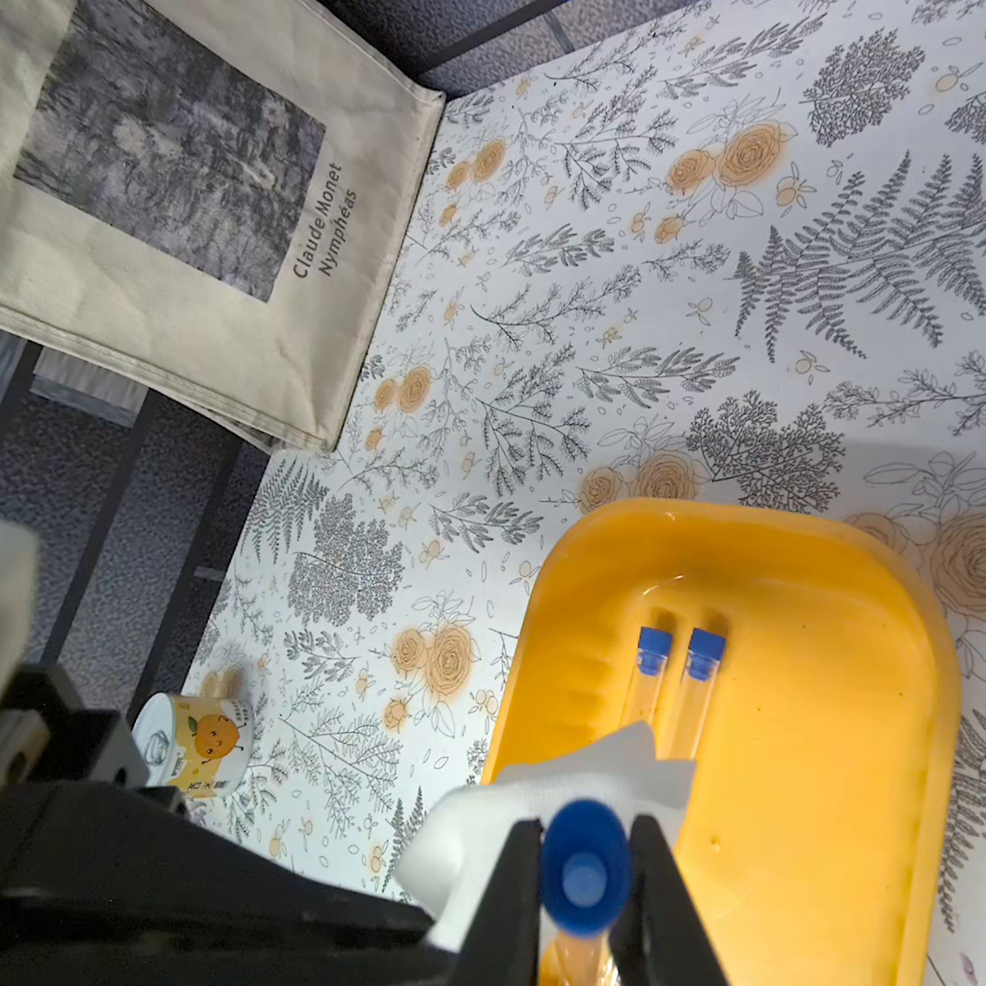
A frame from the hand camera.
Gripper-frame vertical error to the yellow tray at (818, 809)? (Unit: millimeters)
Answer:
108 down
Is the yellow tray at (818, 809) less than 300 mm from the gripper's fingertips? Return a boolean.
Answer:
true
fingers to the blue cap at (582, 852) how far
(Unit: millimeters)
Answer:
9
